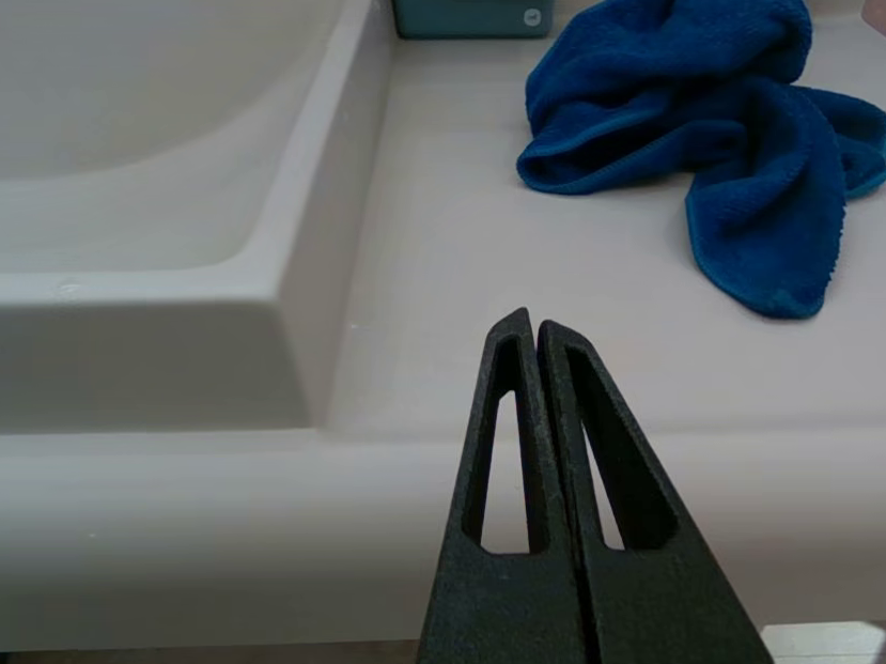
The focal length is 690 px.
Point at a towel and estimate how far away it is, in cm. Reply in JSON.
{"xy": [713, 117], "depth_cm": 33.6}
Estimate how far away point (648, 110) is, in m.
0.322
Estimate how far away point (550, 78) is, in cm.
35.3
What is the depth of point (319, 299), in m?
0.246
